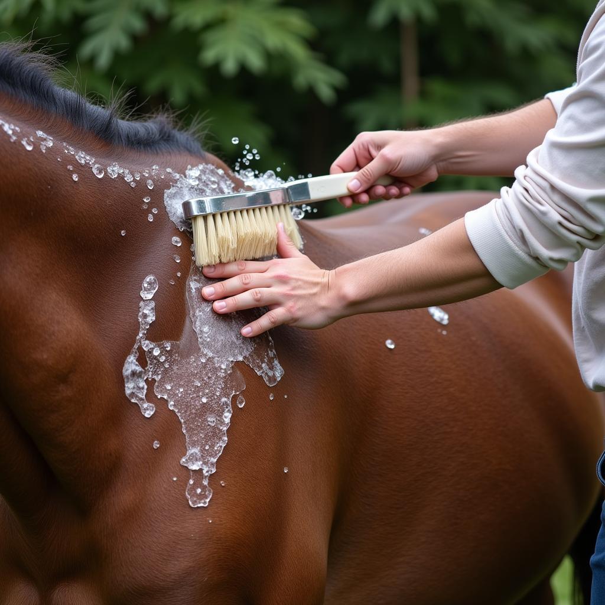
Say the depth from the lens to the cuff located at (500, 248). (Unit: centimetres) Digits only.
156.8

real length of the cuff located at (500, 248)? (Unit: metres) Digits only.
0.112

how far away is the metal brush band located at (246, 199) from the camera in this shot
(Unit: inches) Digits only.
65.3

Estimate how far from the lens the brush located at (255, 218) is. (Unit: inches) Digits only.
66.4

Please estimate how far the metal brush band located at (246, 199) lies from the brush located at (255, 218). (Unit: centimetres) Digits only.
3.6

